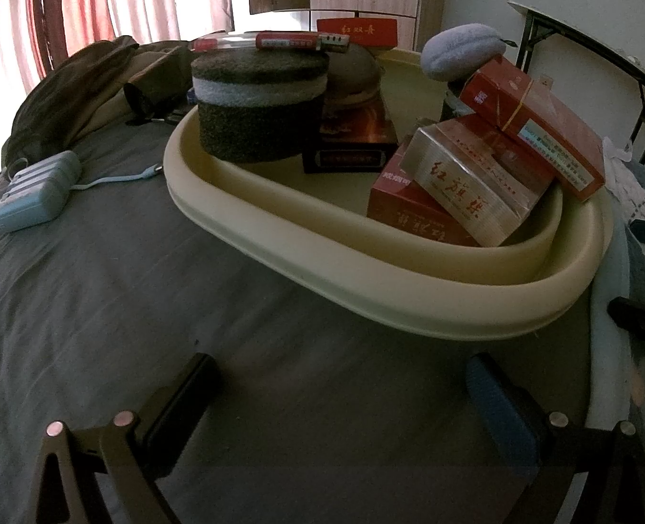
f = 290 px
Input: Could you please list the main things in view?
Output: Tubs, red boxes, striped round object, light blue device, grey cloth, gripper fingers
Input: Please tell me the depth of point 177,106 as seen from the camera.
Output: Around 26.2 cm.
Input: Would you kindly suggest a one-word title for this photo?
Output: Clutter
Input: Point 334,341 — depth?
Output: Around 11.6 cm.
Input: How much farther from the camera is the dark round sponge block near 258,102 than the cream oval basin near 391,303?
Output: The dark round sponge block near 258,102 is farther by 3.3 cm.
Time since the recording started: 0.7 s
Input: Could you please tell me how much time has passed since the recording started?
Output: It has been 0.7 seconds since the recording started.
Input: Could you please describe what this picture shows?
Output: Cream-coloured oval tubs, one inside the other, hold red boxes and a dark round striped object on a grey cloth, with black gripper fingers in the foreground.
